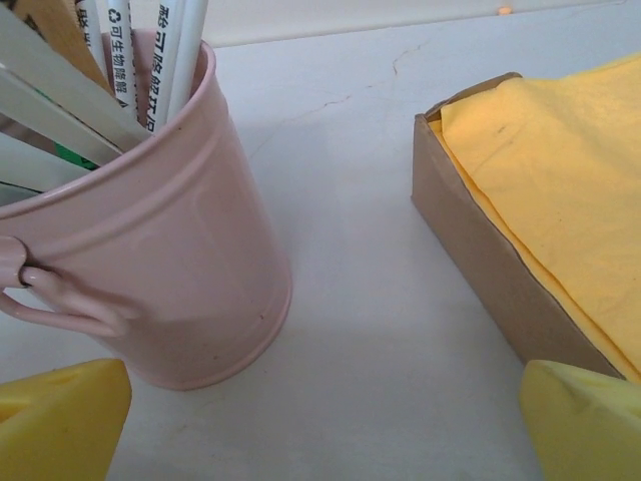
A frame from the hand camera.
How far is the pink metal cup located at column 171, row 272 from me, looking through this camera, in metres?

about 0.122m

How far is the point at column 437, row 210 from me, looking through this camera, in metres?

about 0.183m

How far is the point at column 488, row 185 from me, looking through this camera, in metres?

about 0.155m

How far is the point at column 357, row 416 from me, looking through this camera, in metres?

about 0.155m

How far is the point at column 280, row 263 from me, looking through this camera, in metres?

about 0.184m

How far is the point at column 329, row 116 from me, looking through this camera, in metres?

about 0.288m

